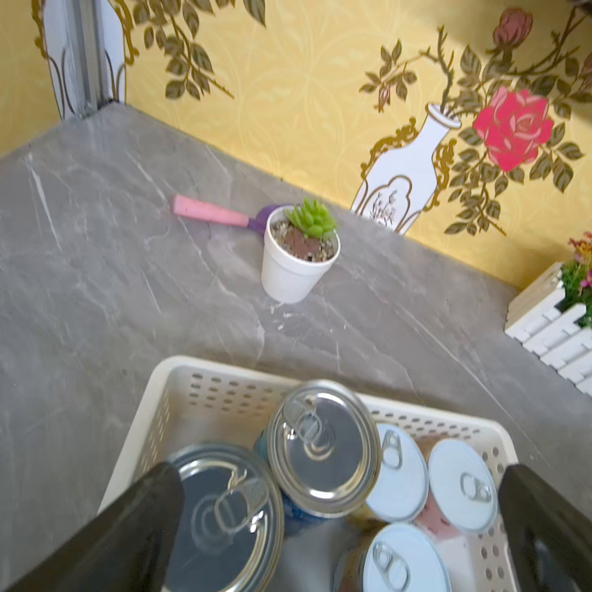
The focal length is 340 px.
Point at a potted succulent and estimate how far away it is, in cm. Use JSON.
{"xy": [300, 254], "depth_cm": 39.1}
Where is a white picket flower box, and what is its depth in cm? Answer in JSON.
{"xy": [585, 360], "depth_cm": 54.9}
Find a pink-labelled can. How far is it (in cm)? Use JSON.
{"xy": [461, 506], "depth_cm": 30.0}
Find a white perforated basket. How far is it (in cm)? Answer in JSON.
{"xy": [203, 400], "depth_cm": 29.8}
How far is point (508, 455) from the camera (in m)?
0.33
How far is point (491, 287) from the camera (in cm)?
67.3
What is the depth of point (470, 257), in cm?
70.6
